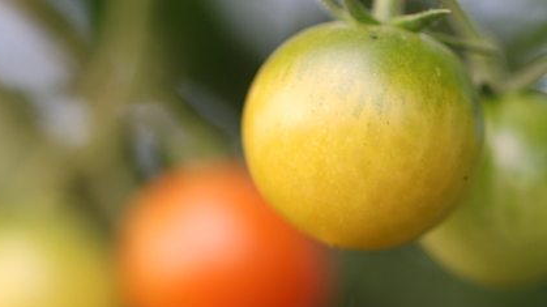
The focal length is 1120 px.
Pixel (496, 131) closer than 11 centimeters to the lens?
No.
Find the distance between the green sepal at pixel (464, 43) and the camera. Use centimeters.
It's 13.6 centimeters away.
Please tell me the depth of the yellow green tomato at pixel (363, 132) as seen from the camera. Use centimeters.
That's 12.6 centimeters.
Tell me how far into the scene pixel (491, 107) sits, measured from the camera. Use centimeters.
About 15.6 centimeters.
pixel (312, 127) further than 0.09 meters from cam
Yes.
